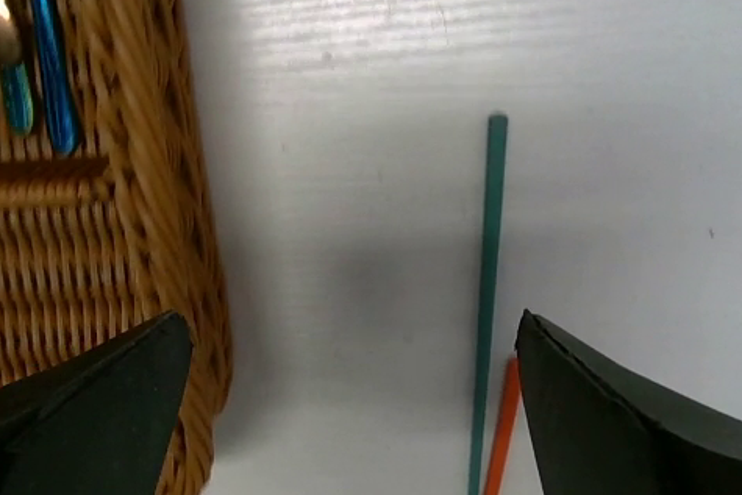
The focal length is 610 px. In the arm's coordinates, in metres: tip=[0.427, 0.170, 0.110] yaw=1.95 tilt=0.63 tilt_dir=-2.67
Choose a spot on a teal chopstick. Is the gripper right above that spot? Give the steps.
Teal chopstick: at (497, 122)
Where the gripper would land: (379, 240)
Gap right in the picture ≈ 0.044 m
Gap up in the picture ≈ 0.046 m
Picture right, in the arm's axes = (cos(yaw), sin(yaw)) = (cos(1.95), sin(1.95)) = (-0.370, 0.929)
Picture up, in the arm's axes = (-sin(yaw), cos(yaw)) = (-0.929, -0.370)
Move = gap right × picture right + gap up × picture up = 0.044 × (-0.370, 0.929) + 0.046 × (-0.929, -0.370) = (-0.059, 0.024) m
Goal = tip + move = (0.427, 0.170) + (-0.059, 0.024) = (0.368, 0.194) m
Distance to move = √((-0.059)² + 0.024²) = 0.064 m
Lined up (within 0.02 m)? 0.064 ≥ 0.02, so no
